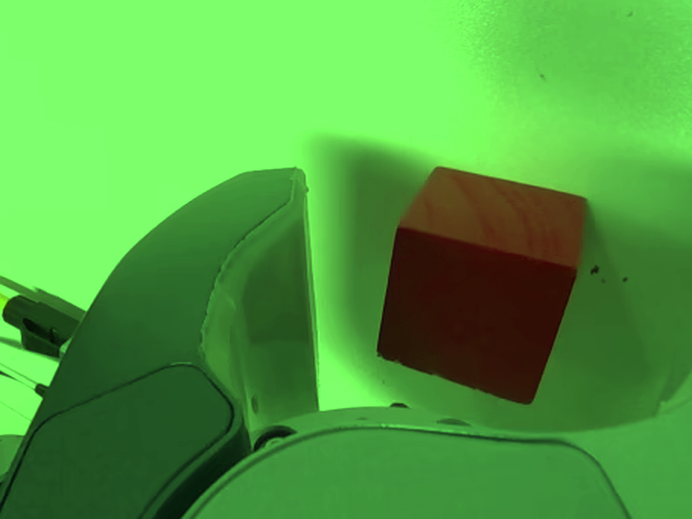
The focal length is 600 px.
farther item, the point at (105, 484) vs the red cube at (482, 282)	The red cube at (482, 282)
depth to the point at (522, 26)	14.4 cm
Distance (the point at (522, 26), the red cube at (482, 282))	6.3 cm
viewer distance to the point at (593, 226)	16.2 cm
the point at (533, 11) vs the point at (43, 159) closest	The point at (533, 11)
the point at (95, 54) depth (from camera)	19.1 cm
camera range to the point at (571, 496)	5.6 cm
